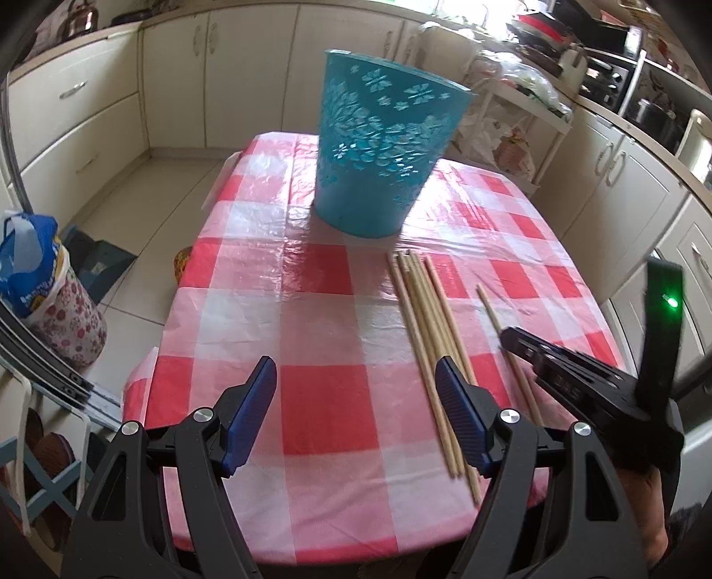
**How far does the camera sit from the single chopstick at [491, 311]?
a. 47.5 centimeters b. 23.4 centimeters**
b.

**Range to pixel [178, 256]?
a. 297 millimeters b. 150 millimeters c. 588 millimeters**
c.

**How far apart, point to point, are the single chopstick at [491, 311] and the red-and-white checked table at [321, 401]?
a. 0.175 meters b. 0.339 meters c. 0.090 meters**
a.

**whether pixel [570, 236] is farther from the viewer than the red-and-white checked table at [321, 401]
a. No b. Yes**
b.

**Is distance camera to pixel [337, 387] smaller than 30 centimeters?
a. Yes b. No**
a.

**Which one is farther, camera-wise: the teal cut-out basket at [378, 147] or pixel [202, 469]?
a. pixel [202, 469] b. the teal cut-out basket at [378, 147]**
b.

